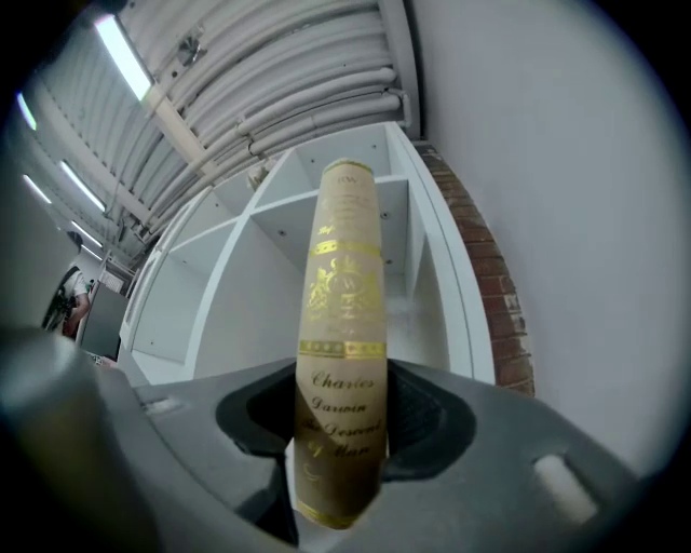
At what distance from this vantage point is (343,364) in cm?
7.8

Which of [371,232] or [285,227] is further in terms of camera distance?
[285,227]

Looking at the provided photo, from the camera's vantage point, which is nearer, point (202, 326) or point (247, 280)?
point (202, 326)

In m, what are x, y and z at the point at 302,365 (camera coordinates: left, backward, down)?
(0.025, -0.084, 0.052)

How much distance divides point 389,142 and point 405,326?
46.3 cm

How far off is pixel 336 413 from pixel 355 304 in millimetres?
61

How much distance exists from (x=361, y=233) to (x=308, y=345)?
75 mm

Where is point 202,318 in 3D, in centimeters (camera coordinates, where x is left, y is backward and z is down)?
(19.1, -17.0, 5.8)

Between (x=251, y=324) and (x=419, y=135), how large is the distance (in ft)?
5.062

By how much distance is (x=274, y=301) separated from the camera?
0.306 meters

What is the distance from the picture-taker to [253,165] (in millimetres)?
475

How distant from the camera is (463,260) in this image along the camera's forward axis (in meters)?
0.124

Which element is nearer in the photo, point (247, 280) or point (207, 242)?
point (247, 280)

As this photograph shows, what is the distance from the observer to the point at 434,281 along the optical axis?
13.2 centimetres

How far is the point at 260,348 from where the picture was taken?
0.825ft

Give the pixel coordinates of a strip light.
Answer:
(118, 54)

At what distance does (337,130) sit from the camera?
89.2cm

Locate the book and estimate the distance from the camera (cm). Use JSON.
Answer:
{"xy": [343, 355], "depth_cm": 7.9}

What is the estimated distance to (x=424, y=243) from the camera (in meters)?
0.157
